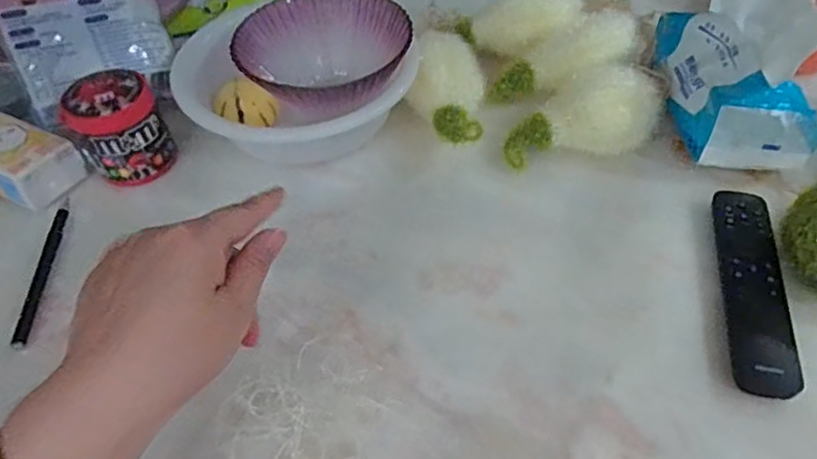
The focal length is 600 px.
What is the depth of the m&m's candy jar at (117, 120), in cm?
48.8
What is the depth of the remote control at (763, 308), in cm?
42.6
